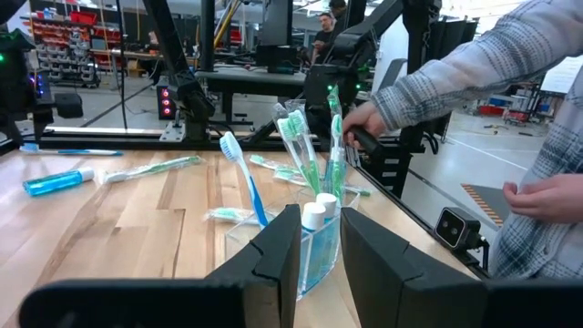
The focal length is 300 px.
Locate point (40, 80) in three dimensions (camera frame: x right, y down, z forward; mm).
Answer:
(-456, -155, 524)

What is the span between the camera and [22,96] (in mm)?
496

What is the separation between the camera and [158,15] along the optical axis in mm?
543

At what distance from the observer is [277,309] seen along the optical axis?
0.192 ft

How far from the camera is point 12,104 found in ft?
1.601

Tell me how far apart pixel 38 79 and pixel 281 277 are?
0.670m

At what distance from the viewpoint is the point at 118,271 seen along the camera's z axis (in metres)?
0.272

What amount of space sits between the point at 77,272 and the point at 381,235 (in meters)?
0.300

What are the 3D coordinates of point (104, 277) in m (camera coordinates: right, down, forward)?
(-0.169, 0.098, 0.260)

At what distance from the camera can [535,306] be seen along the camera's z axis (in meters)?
0.035

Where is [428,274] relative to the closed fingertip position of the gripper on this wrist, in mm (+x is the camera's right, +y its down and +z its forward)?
(17, 3, -50)

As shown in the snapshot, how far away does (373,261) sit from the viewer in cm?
7.3

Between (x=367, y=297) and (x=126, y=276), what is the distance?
0.859ft

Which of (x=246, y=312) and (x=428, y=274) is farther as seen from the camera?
(x=428, y=274)

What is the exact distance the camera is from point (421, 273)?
60 millimetres

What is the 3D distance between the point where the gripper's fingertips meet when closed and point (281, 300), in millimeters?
49

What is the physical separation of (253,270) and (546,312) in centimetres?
4.7

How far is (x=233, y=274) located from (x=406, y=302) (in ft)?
0.113

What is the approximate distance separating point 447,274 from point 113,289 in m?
0.059

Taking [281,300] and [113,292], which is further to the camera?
[281,300]

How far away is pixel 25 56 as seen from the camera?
0.487 metres

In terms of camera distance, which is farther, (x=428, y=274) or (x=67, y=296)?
(x=428, y=274)

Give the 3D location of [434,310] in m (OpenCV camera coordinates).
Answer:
(0.023, 0.023, 0.047)
